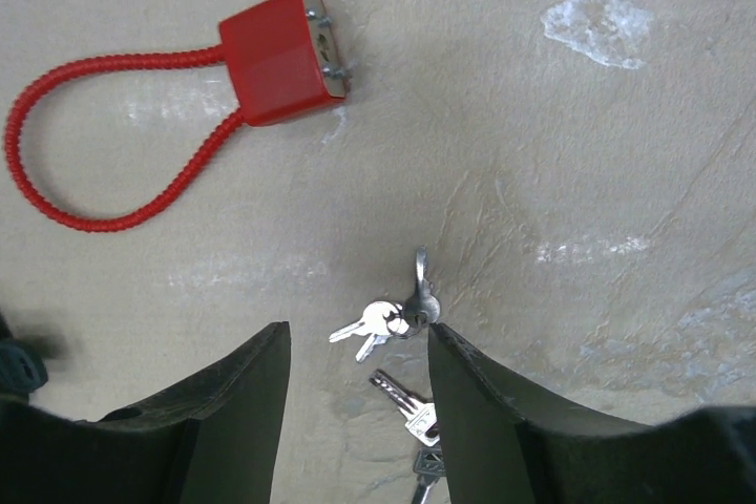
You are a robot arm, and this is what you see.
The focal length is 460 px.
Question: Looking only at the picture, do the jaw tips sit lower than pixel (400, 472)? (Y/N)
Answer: N

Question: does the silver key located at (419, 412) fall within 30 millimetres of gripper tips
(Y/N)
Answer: N

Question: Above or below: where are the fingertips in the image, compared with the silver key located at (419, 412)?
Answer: above

